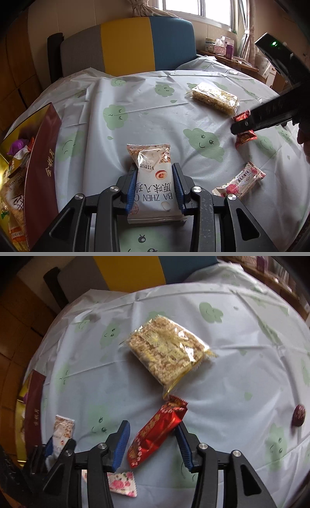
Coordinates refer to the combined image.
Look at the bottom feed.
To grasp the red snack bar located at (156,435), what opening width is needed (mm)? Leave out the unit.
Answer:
23
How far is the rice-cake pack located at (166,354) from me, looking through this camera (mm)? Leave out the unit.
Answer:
130
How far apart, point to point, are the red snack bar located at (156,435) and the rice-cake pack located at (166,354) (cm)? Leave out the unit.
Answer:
8.6
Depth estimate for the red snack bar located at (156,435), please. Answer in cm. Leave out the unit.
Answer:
10.3
